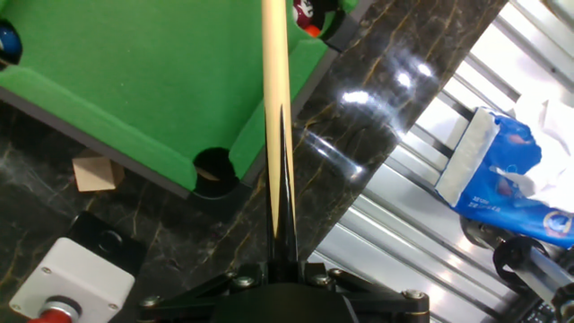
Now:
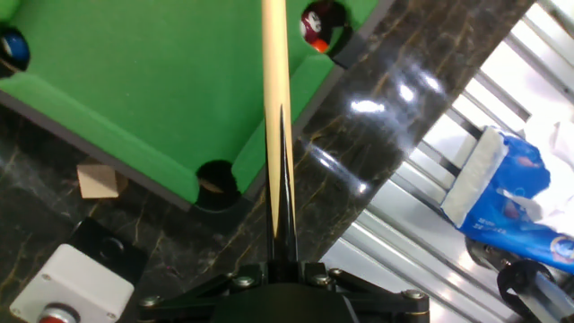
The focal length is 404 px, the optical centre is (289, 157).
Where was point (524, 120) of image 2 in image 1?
[513, 100]
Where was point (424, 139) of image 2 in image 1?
[417, 122]
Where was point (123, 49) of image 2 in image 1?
[116, 38]
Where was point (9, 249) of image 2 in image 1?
[6, 247]
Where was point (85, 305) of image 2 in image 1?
[87, 297]
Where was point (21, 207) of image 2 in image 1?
[17, 204]
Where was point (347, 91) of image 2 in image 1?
[340, 76]
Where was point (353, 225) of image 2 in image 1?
[350, 210]
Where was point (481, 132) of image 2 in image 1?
[472, 113]
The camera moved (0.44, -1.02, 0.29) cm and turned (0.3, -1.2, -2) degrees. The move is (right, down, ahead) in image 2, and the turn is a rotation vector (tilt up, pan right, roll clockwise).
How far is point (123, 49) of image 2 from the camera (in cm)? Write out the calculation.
In image 1: (116, 38)
Lens distortion: small
Without the rotation = (116, 38) rotated by (-0.3, 1.2, 2) degrees = (130, 36)
Shift in y = 36 - 49 = -13 px
Pixels from centre = 36 - 157 = -121 px
Depth = (focal length * move down - pixels from centre * move ahead) / shift = (404 * (-1.02) - (-121) * 0.29) / (-13) = (-412.08 - (-35.09)) / (-13) = -376.99 / (-13) = 29.0 cm
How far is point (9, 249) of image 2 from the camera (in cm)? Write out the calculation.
In image 1: (6, 247)
Lens distortion: small
Without the rotation = (6, 247) rotated by (-0.3, 1.2, 2) degrees = (15, 238)
Shift in y = 238 - 249 = -11 px
Pixels from centre = 238 - 157 = 81 px
Depth = (focal length * move down - pixels from centre * move ahead) / shift = (404 * (-1.02) - 81 * 0.29) / (-11) = (-412.08 - 23.49) / (-11) = -435.57 / (-11) = 39.6 cm
